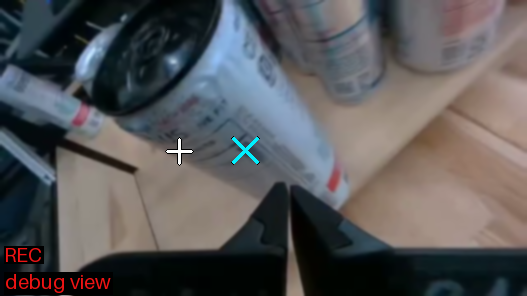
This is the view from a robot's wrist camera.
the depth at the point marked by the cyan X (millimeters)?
97 mm.
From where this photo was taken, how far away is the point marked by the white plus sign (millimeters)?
90 mm.
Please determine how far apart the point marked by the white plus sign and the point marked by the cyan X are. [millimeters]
23 mm.
